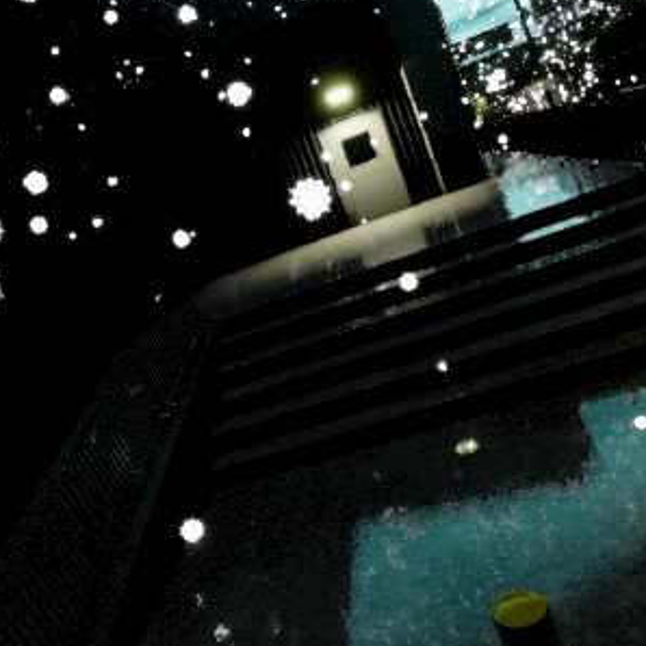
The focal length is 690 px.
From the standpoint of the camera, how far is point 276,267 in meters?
14.4

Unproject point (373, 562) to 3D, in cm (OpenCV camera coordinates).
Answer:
(38, 187, 579)

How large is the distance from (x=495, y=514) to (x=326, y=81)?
12.1 meters

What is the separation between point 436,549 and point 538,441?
1.69 meters

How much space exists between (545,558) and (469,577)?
0.54 m

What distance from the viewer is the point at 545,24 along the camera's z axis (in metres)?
73.1

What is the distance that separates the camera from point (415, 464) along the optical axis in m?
7.15

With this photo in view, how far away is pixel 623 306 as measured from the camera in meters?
7.91

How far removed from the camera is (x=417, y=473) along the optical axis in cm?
697

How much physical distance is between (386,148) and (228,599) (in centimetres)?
1200

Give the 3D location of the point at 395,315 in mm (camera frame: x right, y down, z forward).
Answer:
(901, -149, 9097)

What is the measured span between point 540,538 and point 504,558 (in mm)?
316

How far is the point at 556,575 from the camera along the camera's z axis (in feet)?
16.1

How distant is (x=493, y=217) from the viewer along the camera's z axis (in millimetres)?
10295

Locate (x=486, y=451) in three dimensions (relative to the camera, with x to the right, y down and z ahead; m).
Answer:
(1.52, 1.18, 6.89)

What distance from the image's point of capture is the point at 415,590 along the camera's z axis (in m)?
5.27

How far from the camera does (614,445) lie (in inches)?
245

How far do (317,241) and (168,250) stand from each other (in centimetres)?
378
